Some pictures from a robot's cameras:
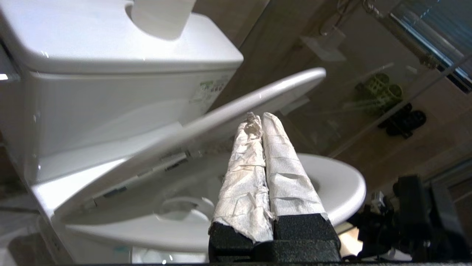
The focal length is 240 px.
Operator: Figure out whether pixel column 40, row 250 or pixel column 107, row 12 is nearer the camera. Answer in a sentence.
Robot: Of pixel column 40, row 250 and pixel column 107, row 12, the one nearer the lens is pixel column 107, row 12.
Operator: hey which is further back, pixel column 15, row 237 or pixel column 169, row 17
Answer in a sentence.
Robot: Of pixel column 15, row 237 and pixel column 169, row 17, the one farther from the camera is pixel column 15, row 237.
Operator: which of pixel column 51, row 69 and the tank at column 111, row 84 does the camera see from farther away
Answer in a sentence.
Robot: Seen from the camera, of pixel column 51, row 69 and the tank at column 111, row 84 the further one is the tank at column 111, row 84.
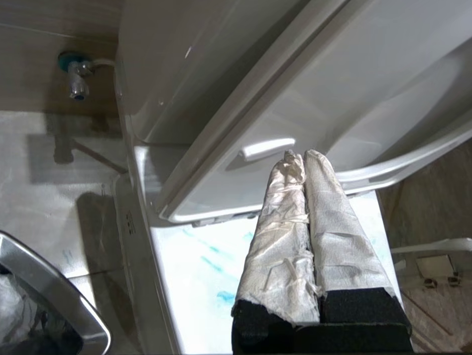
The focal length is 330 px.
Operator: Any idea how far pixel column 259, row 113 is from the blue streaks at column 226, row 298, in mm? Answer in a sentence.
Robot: The segment joining pixel column 259, row 113 and the blue streaks at column 226, row 298 has a length of 257mm.
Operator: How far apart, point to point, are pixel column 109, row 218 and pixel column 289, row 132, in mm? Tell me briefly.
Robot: Straight-line distance, pixel column 109, row 218 to pixel column 289, row 132: 632mm.
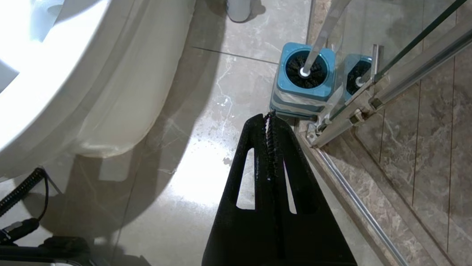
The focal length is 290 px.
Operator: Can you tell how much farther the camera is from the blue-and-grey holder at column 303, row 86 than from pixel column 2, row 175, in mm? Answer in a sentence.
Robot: Taking pixel column 2, row 175 as the reference, the blue-and-grey holder at column 303, row 86 is farther away by 232mm.
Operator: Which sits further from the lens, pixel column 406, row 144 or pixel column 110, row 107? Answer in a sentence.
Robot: As for pixel column 110, row 107 and pixel column 406, row 144, the farther away is pixel column 406, row 144.
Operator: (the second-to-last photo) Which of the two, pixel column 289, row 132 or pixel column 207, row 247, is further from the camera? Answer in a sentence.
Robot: Between pixel column 207, row 247 and pixel column 289, row 132, the one that lies farther from the camera is pixel column 207, row 247.
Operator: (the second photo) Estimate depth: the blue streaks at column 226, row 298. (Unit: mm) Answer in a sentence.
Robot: The blue streaks at column 226, row 298 have a depth from the camera of 389mm.
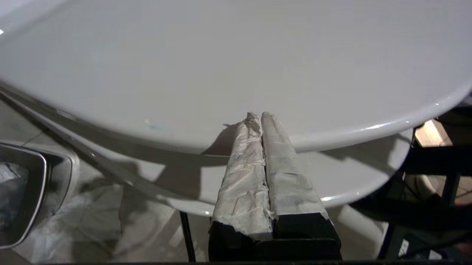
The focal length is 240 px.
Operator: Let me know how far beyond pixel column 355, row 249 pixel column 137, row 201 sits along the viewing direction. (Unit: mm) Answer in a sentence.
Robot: Subtracting the depth of pixel column 355, row 249 from that of pixel column 137, row 201 gives 174mm.
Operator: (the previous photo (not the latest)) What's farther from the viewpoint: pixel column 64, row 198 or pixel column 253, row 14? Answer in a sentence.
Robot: Between pixel column 64, row 198 and pixel column 253, row 14, the one lying at greater depth is pixel column 253, row 14.
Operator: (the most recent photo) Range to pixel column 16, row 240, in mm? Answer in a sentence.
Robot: The depth of pixel column 16, row 240 is 406mm.
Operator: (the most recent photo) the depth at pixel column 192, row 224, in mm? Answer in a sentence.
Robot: The image puts pixel column 192, row 224 at a depth of 811mm.
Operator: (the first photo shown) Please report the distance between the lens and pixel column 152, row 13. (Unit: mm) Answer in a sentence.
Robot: The camera is separated from pixel column 152, row 13 by 396mm.
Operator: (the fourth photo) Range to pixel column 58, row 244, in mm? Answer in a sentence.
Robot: Pixel column 58, row 244 sits 666mm from the camera.
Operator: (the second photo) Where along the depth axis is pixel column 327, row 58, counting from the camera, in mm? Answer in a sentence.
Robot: Measured from the camera, pixel column 327, row 58 is 181mm away.
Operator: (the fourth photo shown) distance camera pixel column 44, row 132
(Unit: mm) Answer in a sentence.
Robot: The camera is separated from pixel column 44, row 132 by 691mm.
